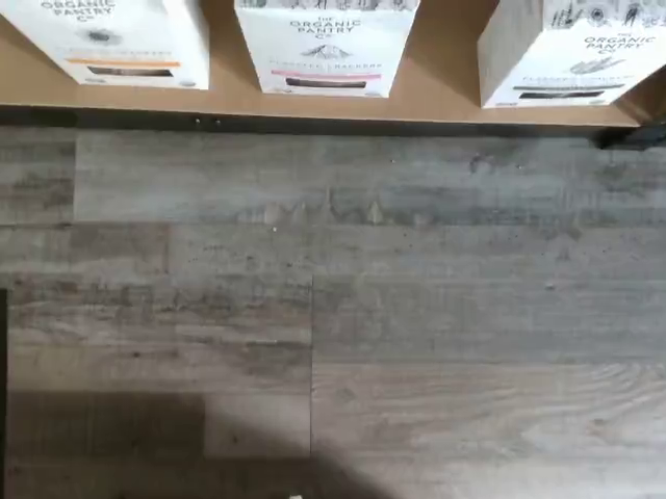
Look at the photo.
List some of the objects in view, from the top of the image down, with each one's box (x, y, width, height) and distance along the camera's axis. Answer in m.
1. white cracker box: [235, 0, 184, 98]; 0.471 m
2. white cracker box: [0, 0, 209, 89]; 0.488 m
3. white cracker box: [479, 0, 187, 108]; 0.451 m
4. brown wooden shelf: [0, 0, 658, 127]; 0.598 m

